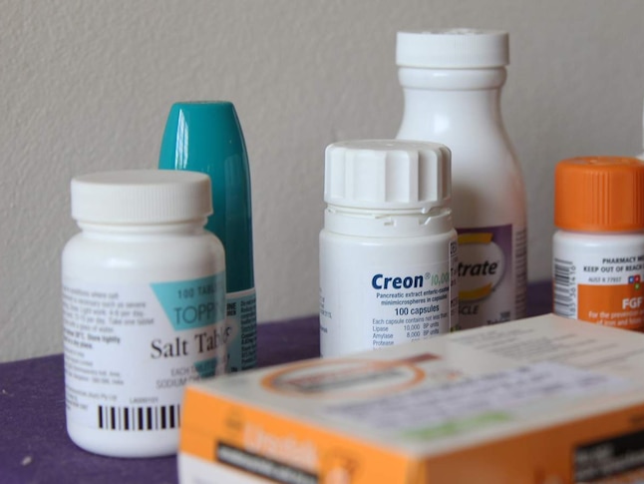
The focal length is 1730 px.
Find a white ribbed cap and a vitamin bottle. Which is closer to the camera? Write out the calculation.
White ribbed cap: at (141, 197), depth ≈ 57.3 cm
Vitamin bottle: at (478, 161), depth ≈ 70.8 cm
Comparison: 57.3 < 70.8
Answer: white ribbed cap
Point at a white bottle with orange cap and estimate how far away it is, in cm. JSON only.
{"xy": [604, 242], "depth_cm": 69.3}
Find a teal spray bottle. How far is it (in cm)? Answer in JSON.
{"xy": [230, 203], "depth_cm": 65.1}
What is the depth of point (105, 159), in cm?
73.2
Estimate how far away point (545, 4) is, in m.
0.852
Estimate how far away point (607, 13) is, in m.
0.878
